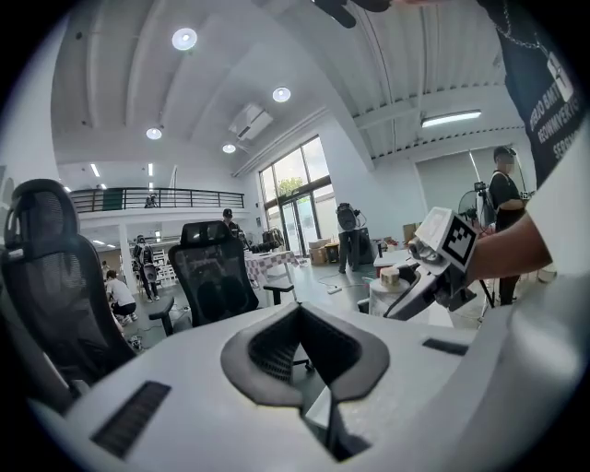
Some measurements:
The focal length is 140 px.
Question: I'd like to know the distance between the surface at (312, 182) and the surface at (336, 187).
Answer: 1.09m

Question: Tell me the distance from the viewpoint to the surface at (409, 205).
Answer: 3.01m

Question: Estimate how far from the lens the surface at (362, 289) is.
Answer: 1.89m

Question: What's the straight distance from the surface at (409, 205) over to the surface at (285, 106)?
Answer: 5.03m

Question: Check the photo: how much farther is the surface at (258, 222) than the surface at (336, 187)?
Answer: 2.26m

